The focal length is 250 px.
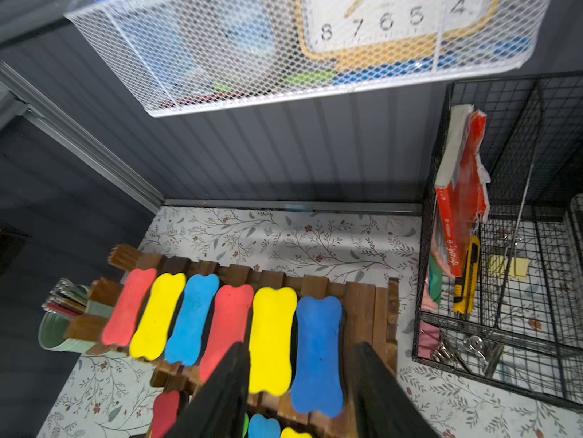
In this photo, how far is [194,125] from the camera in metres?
0.490

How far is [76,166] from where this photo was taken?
62.7 centimetres

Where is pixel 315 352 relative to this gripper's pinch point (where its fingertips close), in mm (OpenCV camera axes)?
(13, 40, 81)

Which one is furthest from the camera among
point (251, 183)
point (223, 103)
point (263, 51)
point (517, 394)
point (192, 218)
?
point (192, 218)

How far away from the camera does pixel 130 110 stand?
1.669 ft

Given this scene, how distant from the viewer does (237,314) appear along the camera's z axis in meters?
0.211

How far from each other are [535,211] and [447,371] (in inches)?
12.52

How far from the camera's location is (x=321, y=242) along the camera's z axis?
54.5 centimetres

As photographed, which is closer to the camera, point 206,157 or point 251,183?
point 206,157

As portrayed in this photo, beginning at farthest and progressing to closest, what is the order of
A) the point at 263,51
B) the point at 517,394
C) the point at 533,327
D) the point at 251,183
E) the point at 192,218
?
the point at 192,218 > the point at 251,183 > the point at 533,327 > the point at 517,394 > the point at 263,51

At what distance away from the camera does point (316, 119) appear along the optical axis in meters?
0.402

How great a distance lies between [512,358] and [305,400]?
1.226 ft

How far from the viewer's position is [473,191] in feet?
1.221

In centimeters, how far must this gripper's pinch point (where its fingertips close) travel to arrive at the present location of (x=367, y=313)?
11.5

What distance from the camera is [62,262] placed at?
609mm

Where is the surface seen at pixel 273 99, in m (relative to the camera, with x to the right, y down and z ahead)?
(-0.017, -0.108, 0.236)

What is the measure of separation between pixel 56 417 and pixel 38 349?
139 mm

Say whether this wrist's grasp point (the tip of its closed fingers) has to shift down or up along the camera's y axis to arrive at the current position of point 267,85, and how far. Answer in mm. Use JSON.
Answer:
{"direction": "up", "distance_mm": 165}

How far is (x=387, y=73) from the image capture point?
0.191m

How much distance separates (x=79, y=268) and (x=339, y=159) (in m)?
0.681

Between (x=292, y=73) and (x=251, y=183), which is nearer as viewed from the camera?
(x=292, y=73)

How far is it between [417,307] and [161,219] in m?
0.714

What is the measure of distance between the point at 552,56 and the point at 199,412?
41.8 cm

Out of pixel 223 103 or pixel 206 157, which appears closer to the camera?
pixel 223 103

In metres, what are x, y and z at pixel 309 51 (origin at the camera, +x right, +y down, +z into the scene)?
(0.016, -0.130, 0.201)

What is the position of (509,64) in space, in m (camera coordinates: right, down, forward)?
(0.156, -0.103, 0.166)

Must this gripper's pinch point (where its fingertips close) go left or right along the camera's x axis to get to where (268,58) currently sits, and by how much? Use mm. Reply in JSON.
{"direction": "left", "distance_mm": 25}
